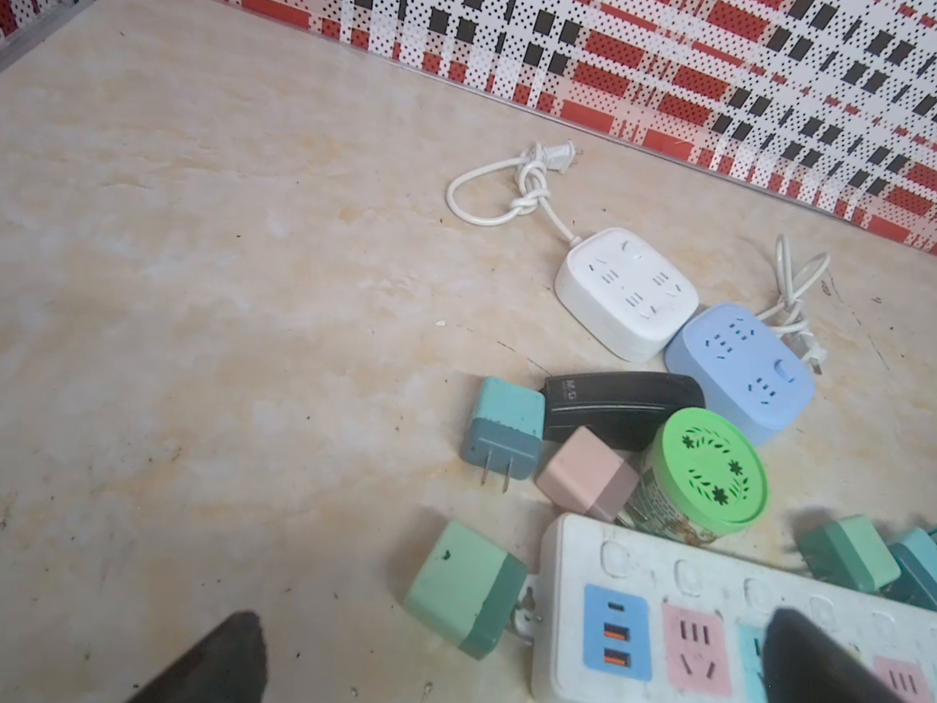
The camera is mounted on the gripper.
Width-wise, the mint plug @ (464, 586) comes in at 0.05 m.
